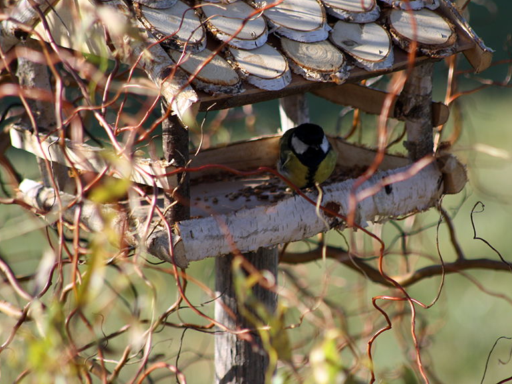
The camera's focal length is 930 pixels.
Q: What is the true 3D distance from the wood slice shingle near (294,13) to the great tit near (306,155) in inches?
A: 6.7 inches
Q: I want to know how far the birch log edge near (305,215) is from the birch bark post near (41,111). (in inches)
A: 12.2 inches
Q: Estimate, in the real 3D scene, the distance from the surface at (235,76) to the feeding tray near (260,193). (in inches)
A: 7.8 inches
